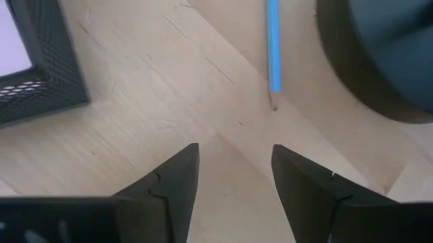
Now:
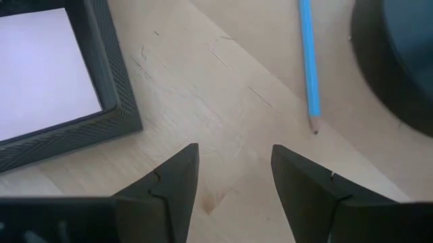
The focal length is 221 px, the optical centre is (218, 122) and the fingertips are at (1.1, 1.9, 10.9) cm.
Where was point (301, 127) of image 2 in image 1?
[261, 104]
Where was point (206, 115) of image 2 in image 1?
[161, 88]
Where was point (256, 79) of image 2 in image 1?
[217, 52]
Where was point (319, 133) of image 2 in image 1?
[279, 110]
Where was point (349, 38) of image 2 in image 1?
[314, 14]
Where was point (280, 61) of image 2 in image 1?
[243, 35]
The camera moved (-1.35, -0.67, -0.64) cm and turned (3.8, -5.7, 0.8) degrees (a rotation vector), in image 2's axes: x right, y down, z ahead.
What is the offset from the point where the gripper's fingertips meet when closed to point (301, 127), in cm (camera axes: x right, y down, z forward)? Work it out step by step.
In image 1: (261, 104)
Lens distortion: small
Corrected for the turn = (261, 104) rotated by (-3.8, 5.7, -0.8) degrees = (284, 118)
Shift in x = 284 - 301 = -17 px
Pixels from centre = 284 - 218 = 66 px
Depth = (focal length * move right - pixels from centre * move ahead) / shift = (221 * (-1.35) - 66 * (-0.64)) / (-17) = (-298.35 - (-42.24)) / (-17) = -256.11 / (-17) = 15.1 cm
Right of the camera = (x - centre x) * depth / focal length = (301 - 218) * 15.1 / 221 = 5.7 cm
Down from the camera = (y - centre y) * depth / focal length = (127 - 122) * 15.1 / 221 = 0.3 cm
Offset = (right, down, depth) - fingertips = (5.7, 0.3, 15.1) - (1.1, 1.9, 10.9) = (4.6, -1.6, 4.2) cm
Would closing now pinch that exact spot? no
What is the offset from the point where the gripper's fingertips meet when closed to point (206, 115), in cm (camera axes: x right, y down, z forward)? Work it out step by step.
In image 1: (161, 88)
Lens distortion: small
Corrected for the turn = (161, 88) rotated by (-3.8, 5.7, -0.8) degrees = (184, 104)
Shift in x = 184 - 206 = -22 px
Pixels from centre = 184 - 218 = -34 px
Depth = (focal length * move right - pixels from centre * move ahead) / shift = (221 * (-1.35) - (-34) * (-0.64)) / (-22) = (-298.35 - 21.76) / (-22) = -320.11 / (-22) = 14.6 cm
Right of the camera = (x - centre x) * depth / focal length = (206 - 218) * 14.6 / 221 = -0.8 cm
Down from the camera = (y - centre y) * depth / focal length = (115 - 122) * 14.6 / 221 = -0.5 cm
Offset = (right, down, depth) - fingertips = (-0.8, -0.5, 14.6) - (1.1, 1.9, 10.9) = (-1.9, -2.4, 3.7) cm
Would closing now pinch that exact spot? no
